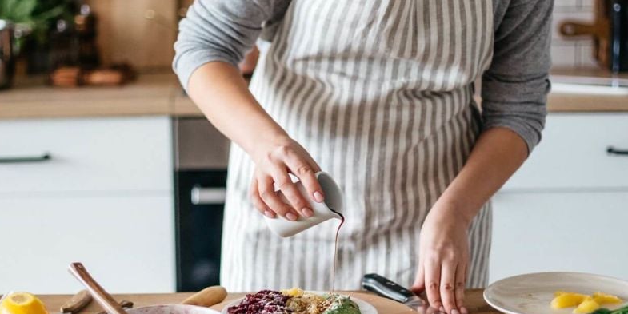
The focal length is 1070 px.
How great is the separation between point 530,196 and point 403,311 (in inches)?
57.5

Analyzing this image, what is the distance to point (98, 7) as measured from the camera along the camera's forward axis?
3.21 metres

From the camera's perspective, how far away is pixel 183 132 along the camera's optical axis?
269cm

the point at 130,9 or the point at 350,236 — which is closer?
the point at 350,236

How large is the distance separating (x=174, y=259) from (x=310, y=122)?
1.05 m

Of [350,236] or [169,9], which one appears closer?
[350,236]

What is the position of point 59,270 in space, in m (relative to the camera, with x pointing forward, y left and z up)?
(2.76, 0.65, -0.29)

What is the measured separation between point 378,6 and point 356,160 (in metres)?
0.27

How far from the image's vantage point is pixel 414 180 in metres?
1.82

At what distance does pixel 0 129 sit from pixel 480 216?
1.34 m

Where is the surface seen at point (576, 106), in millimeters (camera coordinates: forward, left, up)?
(2696, -662, 127)

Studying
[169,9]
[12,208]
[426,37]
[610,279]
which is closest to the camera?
[610,279]

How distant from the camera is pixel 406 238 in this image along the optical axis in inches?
71.3

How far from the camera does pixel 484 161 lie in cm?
167

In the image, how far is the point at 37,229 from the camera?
2728mm

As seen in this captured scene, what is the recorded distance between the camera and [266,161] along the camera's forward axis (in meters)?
1.39

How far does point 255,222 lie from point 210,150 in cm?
88

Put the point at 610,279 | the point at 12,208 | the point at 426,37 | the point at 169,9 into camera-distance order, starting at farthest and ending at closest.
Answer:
1. the point at 169,9
2. the point at 12,208
3. the point at 426,37
4. the point at 610,279

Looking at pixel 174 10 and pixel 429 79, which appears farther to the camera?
pixel 174 10

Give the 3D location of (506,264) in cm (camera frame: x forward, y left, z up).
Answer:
(279, -50, -28)

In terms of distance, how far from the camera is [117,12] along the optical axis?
3207mm

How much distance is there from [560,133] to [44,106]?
4.26ft

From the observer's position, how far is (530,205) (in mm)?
2760
